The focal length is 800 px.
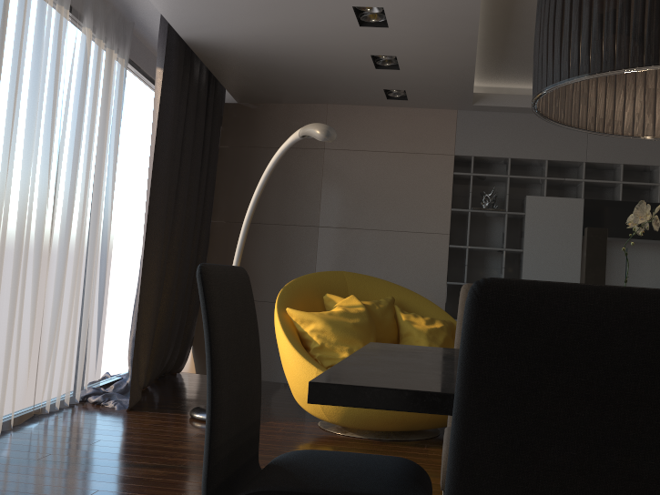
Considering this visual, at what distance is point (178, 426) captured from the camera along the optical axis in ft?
16.1

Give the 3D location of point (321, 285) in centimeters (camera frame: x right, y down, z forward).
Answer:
(-5, 26, 556)

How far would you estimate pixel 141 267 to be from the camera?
5.38 meters

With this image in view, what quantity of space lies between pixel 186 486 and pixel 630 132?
2.44 meters

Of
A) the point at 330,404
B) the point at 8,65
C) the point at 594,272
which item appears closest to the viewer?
the point at 330,404

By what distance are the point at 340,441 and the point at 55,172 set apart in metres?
2.31

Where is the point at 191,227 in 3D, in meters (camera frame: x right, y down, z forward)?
(-1.12, -0.16, 6.63)

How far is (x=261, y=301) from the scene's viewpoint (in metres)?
7.55

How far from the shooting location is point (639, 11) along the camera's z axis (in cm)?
157

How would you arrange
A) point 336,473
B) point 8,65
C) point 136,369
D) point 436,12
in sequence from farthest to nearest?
point 136,369, point 436,12, point 8,65, point 336,473

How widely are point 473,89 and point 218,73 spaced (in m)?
2.19

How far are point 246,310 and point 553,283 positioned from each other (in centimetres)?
121

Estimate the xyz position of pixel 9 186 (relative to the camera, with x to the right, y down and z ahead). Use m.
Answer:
(-1.65, -0.32, 4.26)

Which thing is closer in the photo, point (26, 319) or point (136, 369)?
point (26, 319)

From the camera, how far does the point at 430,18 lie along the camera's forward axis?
15.1ft

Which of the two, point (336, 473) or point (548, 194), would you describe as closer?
point (336, 473)

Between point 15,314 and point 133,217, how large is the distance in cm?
231

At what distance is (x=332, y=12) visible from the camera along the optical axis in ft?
15.3

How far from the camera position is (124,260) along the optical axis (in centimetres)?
646

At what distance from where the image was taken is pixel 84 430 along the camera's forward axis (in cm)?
464

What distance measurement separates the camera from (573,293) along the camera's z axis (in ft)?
3.18

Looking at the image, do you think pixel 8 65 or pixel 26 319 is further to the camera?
pixel 26 319

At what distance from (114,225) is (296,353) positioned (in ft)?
6.45
